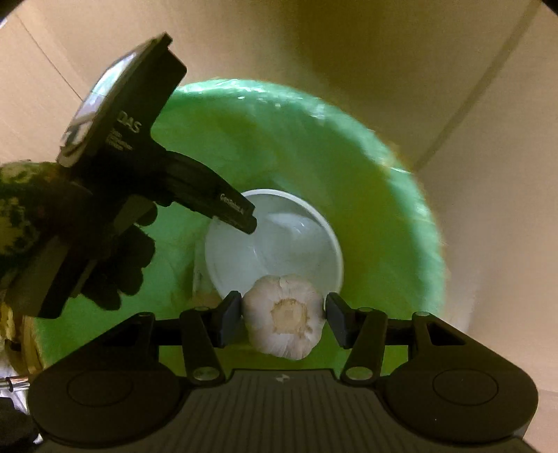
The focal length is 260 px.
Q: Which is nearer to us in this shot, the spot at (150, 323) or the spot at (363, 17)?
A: the spot at (150, 323)
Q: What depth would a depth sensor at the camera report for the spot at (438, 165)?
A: The spot at (438, 165) sits about 156 mm away.
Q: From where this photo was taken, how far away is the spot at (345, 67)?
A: Around 144 mm.
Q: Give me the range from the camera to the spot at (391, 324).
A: Estimated at 86 mm.
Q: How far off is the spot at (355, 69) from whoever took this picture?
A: Close to 141 mm.
